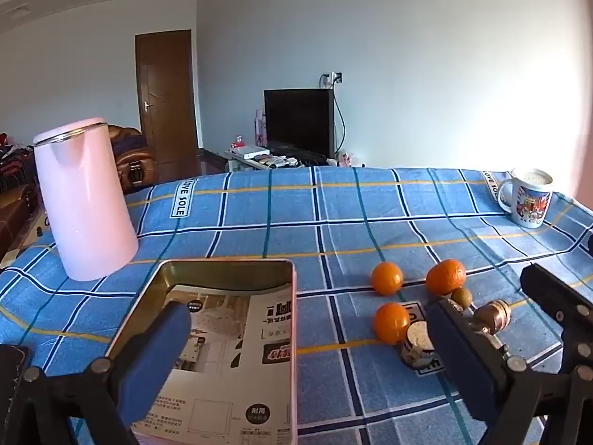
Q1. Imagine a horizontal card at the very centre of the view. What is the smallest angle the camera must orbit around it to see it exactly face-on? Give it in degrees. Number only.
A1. 63

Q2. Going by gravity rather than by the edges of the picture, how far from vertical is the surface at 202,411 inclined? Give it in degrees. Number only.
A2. 90

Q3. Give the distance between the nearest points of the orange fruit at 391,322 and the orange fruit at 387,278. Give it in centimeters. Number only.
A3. 4.3

